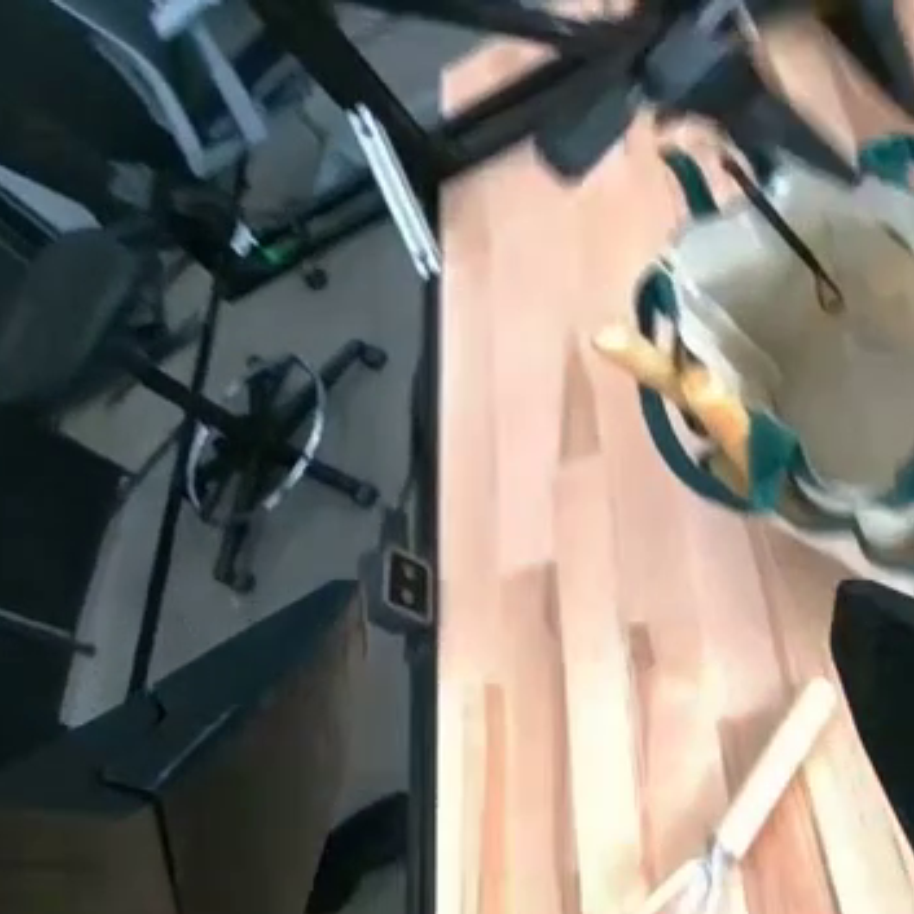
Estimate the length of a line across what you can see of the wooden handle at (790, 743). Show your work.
True size: about 9.4 cm
Edges: (725, 850), (828, 682)
Size in the image = sqrt((828 - 725)^2 + (850 - 682)^2) = 197 px
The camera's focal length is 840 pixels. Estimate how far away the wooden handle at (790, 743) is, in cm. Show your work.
Distance = focal length * true size / size in the image = 840 * 9.4 / 197 = 40.1 cm
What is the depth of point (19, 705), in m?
2.189
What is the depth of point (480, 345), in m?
0.680
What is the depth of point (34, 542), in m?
2.338
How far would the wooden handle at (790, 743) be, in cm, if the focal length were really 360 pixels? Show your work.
Distance = focal length * true size / size in the image = 360 * 9.4 / 197 = 17.2 cm
